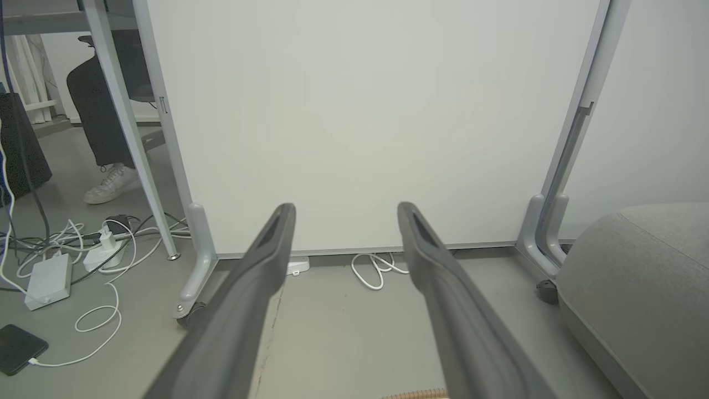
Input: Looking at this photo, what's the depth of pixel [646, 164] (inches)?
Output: Around 29.4 in.
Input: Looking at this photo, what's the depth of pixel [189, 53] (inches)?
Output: Around 21.6 in.
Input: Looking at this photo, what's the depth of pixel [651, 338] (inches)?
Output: Around 15.5 in.
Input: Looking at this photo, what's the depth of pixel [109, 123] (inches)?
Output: Around 47.2 in.
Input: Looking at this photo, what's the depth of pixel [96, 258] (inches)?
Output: Around 32.6 in.
